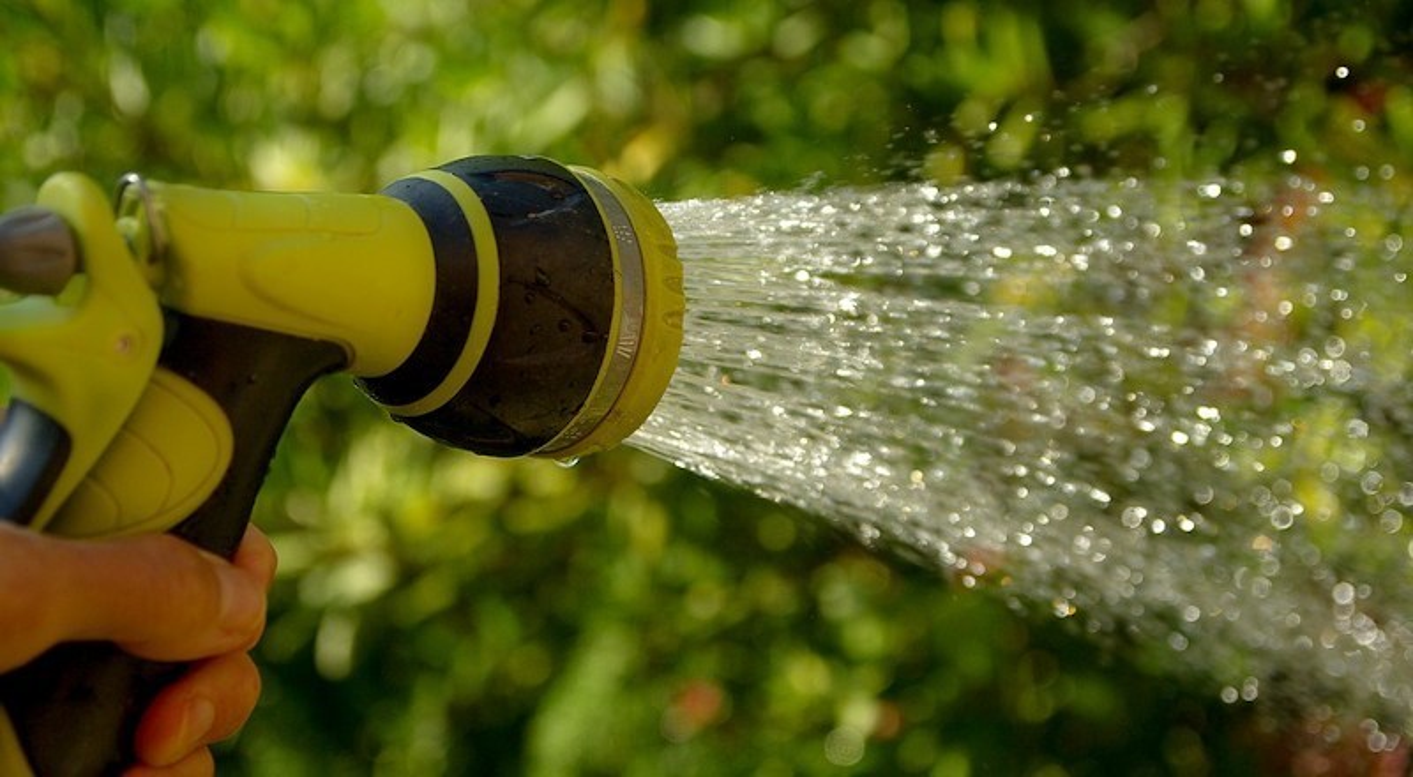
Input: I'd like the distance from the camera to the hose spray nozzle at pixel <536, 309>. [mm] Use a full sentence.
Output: Along the camera's viewing axis, the hose spray nozzle at pixel <536, 309> is 519 millimetres out.
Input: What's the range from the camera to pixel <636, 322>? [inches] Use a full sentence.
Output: The camera is separated from pixel <636, 322> by 21.1 inches.
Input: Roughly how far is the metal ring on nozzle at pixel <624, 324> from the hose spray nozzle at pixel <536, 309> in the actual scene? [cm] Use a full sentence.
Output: Measured point to point, the metal ring on nozzle at pixel <624, 324> and the hose spray nozzle at pixel <536, 309> are 2.1 centimetres apart.
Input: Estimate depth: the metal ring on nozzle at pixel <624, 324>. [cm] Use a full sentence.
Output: From the lens, the metal ring on nozzle at pixel <624, 324> is about 53.3 centimetres away.
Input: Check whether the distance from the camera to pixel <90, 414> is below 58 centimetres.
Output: yep
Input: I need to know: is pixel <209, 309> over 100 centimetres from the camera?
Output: nope
